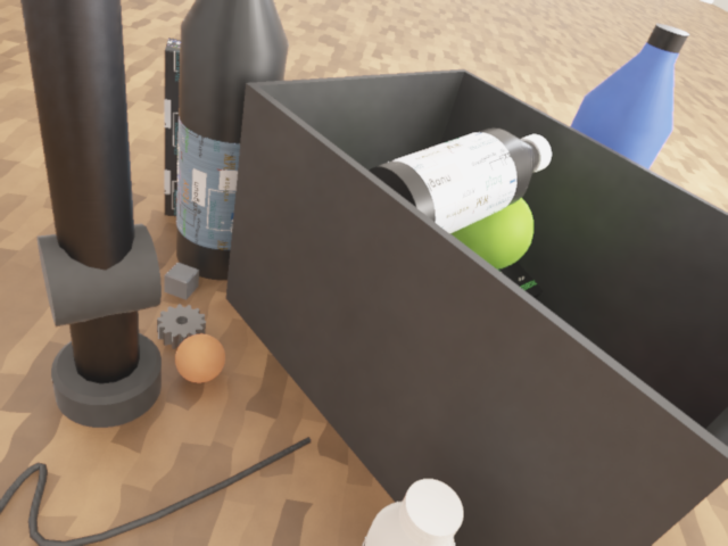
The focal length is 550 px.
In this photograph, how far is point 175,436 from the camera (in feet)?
1.379

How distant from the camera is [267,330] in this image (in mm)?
499

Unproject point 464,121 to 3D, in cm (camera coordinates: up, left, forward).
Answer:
(16.1, -10.7, 58.5)

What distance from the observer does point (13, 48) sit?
883 mm

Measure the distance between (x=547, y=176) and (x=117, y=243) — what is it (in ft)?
1.269

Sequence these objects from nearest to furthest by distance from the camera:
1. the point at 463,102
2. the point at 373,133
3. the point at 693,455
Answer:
the point at 693,455 < the point at 373,133 < the point at 463,102

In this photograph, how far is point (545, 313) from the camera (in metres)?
0.273

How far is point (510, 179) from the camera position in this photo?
1.338 feet

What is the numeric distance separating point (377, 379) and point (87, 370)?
20.7 cm

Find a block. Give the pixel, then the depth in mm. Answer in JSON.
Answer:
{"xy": [181, 281], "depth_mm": 521}

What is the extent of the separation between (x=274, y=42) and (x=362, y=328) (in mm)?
241

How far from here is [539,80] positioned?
143.9 cm

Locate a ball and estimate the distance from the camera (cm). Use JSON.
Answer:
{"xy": [200, 358], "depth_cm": 43.9}

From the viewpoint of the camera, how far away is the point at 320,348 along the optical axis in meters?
0.439

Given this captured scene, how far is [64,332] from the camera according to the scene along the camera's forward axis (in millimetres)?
472

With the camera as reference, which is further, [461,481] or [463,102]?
[463,102]

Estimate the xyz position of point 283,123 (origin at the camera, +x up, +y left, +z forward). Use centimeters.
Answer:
(10.7, 5.7, 39.3)

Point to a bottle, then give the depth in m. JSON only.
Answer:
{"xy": [466, 175], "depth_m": 0.384}

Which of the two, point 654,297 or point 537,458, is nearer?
point 537,458

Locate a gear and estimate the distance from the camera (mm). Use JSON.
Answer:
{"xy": [180, 324], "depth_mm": 487}

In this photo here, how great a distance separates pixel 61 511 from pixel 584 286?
1.532 feet
